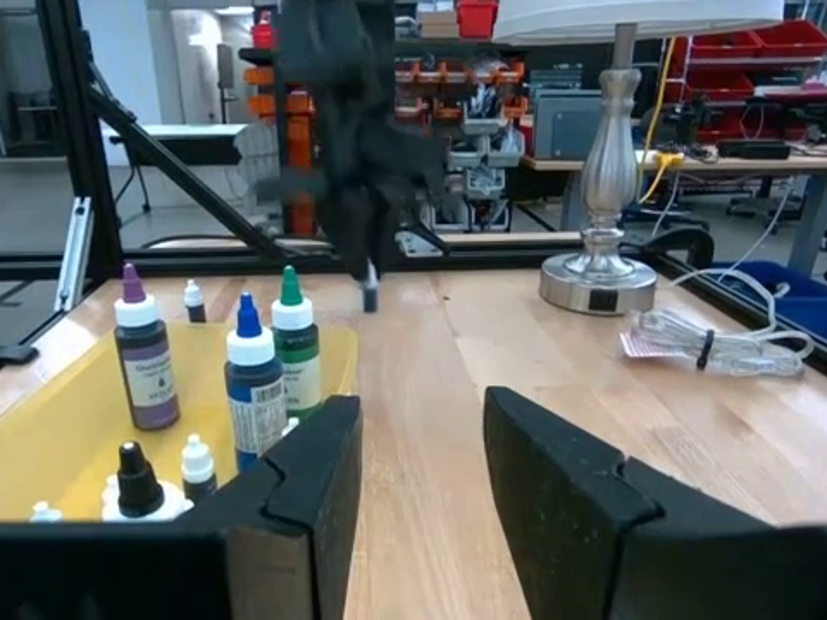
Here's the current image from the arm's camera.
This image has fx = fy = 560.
Taking horizontal pixel position as a number rising toward the right, does the green-tipped bottle seen at x=292, y=310 score lower than the lamp? Answer in JSON. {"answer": "yes"}
Which side of the lamp, left or right from the camera's view, can a gripper come in from sideways with no risk of bumping the blue-tipped bottle seen at x=254, y=367? Answer in JSON. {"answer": "right"}
Suppose the purple bottle seen at x=138, y=333 gets packed so it sits right over the green-tipped bottle seen at x=292, y=310. In the photo, does the purple bottle seen at x=138, y=333 move right or left? Answer in JSON. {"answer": "right"}
Suppose the lamp and the blue-tipped bottle seen at x=254, y=367 were shifted, keeping their distances from the camera, so it looked straight through both. Which would be in front, the blue-tipped bottle seen at x=254, y=367 or the lamp? Answer in JSON. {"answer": "the blue-tipped bottle"}
If they were exactly equal in size, which would fill less of the frame: the green-tipped bottle seen at x=292, y=310 or the lamp? Answer in JSON. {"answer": "the lamp"}
